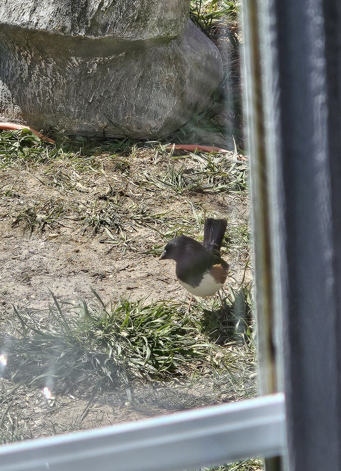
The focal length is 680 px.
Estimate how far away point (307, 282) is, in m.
0.635
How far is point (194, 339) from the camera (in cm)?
114.9
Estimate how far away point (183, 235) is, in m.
1.261
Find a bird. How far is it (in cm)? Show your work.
Pixel: (200, 260)
Edges: (188, 311), (206, 218)
Apparent span = √((206 - 188)² + (311 - 218)²) = 95 px
Actual span ≈ 17.0 cm
Distance = focal length · actual span / apparent span = 680 · 17.0 / 95 = 121.7 cm
